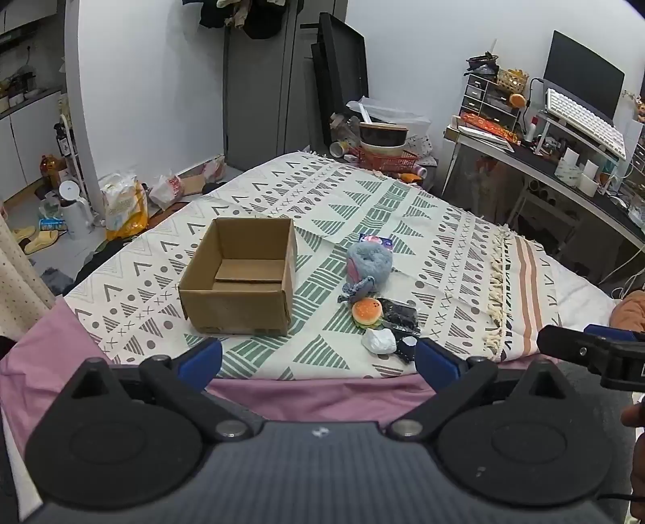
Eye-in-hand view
Along the viewing direction, how far away is the surface at <336, 323>? Use millimetres. Answer: 467 mm.
Depth of the surface at <447, 293> from the viewer? Use millimetres. Answer: 537 mm.
If I'm looking through this camera, how far away is the surface at <78, 224>? Use millimetres. Answer: 1121 mm.
Quick check: how far is the surface at <484, 198> from the surface at <336, 323>? Use millimetres. Answer: 875 mm.
Hey, which is nearer the camera, the surface at <447, 398> or the surface at <484, 198>? Answer: The surface at <447, 398>.
I'd like the distance from the camera to the surface at <127, 138>. Use millimetres. Answer: 1144 mm.
What depth does the camera see the surface at <169, 205> at? Use millimetres. Answer: 1411 mm.
